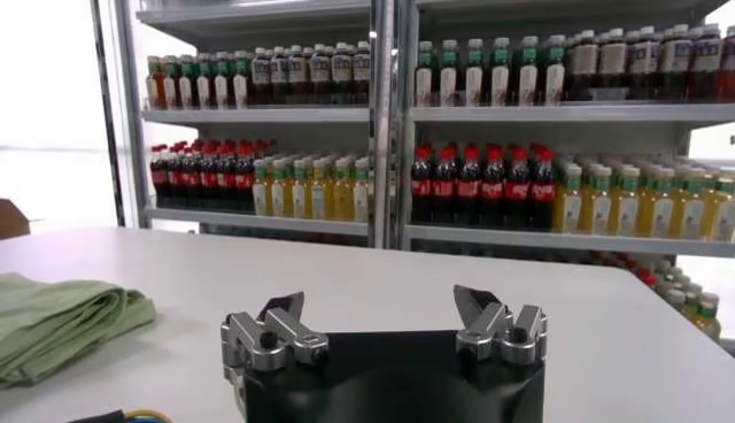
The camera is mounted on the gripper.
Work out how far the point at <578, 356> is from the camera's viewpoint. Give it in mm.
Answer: 402 mm
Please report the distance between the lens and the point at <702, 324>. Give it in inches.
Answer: 40.4 in
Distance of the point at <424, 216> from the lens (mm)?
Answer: 1198 mm
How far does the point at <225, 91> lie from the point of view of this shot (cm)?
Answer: 131.0 cm
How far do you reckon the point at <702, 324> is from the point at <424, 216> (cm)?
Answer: 80.7 cm
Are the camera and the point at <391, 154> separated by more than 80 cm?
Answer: Yes
